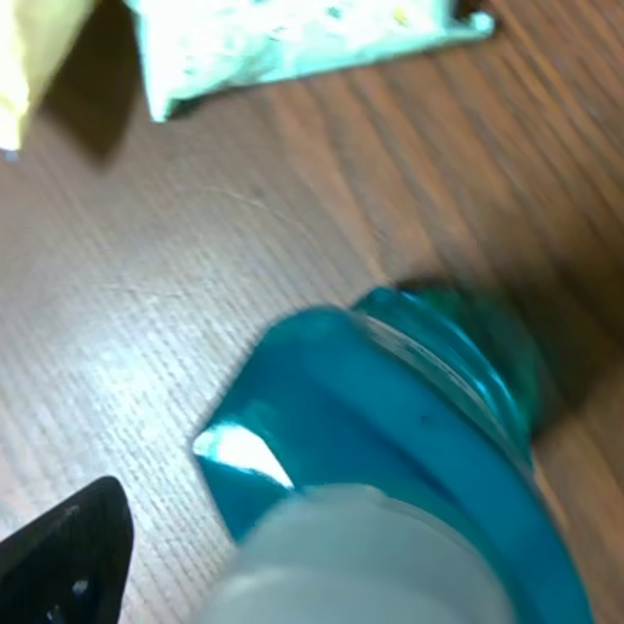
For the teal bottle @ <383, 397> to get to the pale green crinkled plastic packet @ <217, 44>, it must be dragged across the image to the left.
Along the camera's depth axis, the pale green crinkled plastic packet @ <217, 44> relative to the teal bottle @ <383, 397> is farther.
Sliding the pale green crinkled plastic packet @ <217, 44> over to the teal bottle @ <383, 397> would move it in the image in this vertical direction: down.
